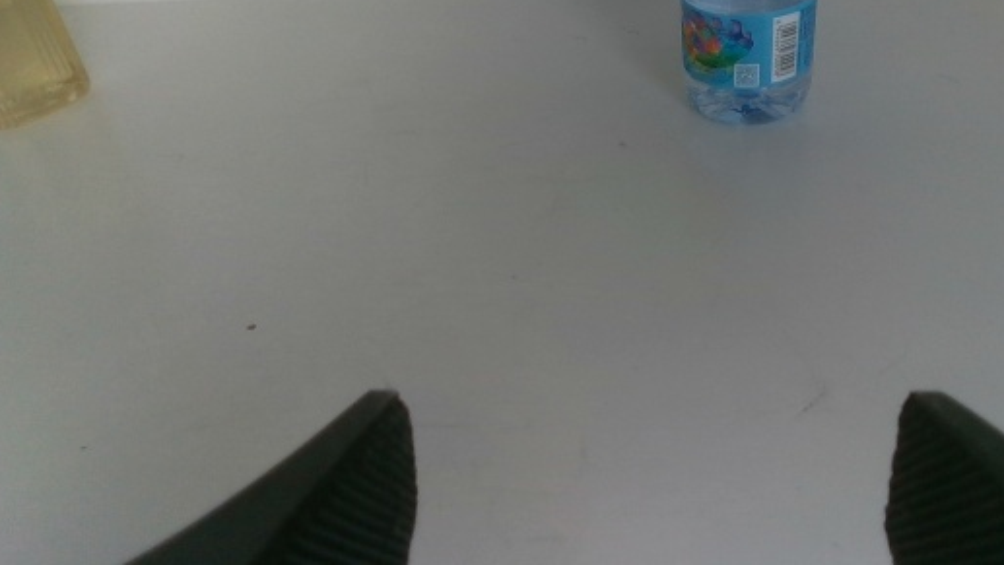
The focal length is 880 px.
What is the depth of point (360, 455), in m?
0.095
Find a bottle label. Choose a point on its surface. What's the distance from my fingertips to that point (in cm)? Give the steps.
Where the fingertips would meet: at (655, 448), depth ≈ 11.9 cm
Bottle label: at (748, 51), depth ≈ 42.8 cm
Forward = object depth - fingertip depth = 42.8 - 11.9 = 30.9 cm
Right of the fingertips ≈ 6.2 cm
Down from the fingertips ≈ -11.1 cm
Straight-line distance = √(forward² + right² + down²) = √(30.9² + 6.2² + (-11.1)²) = 33.4 cm
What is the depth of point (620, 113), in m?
0.473
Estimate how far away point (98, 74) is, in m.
0.539
